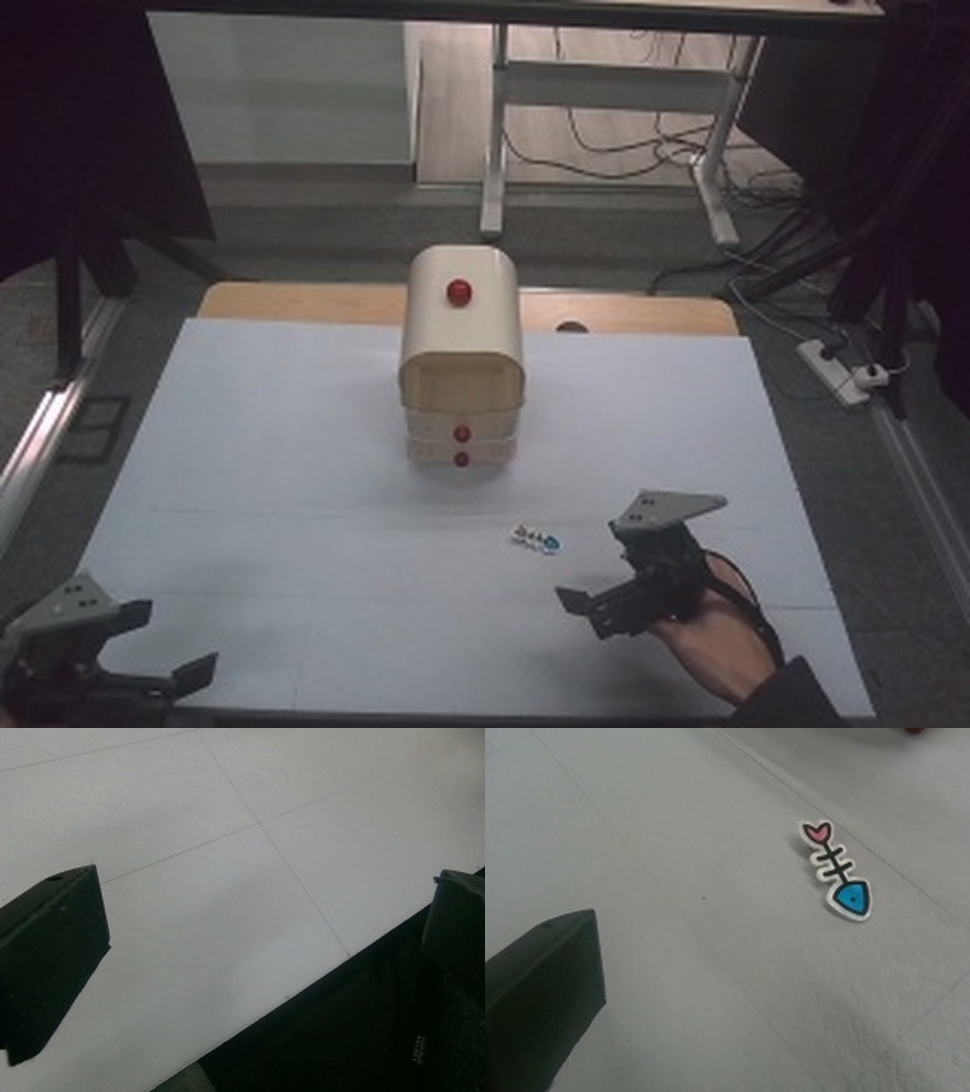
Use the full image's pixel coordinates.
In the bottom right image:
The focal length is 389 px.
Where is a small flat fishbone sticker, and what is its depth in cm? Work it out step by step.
Position in the image: (835, 871)
Endpoints: (816, 878), (853, 863)
Span in pixels = sqrt((853 - 816)^2 + (878 - 863)^2) = 40 px
True span ≈ 2.0 cm
Depth = focal length * true span / span in pixels = 389 * 2.0 / 40 = 19.4 cm
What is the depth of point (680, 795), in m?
0.229
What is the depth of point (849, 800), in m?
0.211
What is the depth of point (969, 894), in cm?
17.6
